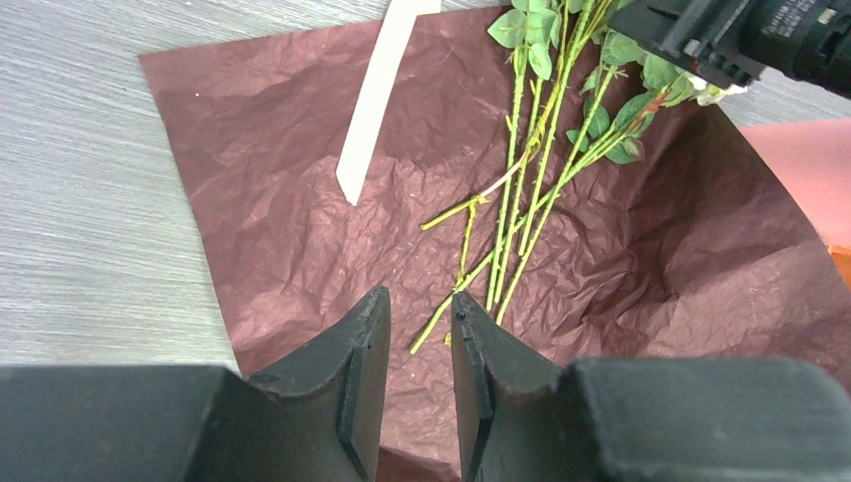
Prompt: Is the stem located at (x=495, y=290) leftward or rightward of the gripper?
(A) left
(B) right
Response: B

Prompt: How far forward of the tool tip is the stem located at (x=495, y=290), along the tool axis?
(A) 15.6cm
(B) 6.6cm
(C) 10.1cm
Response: A

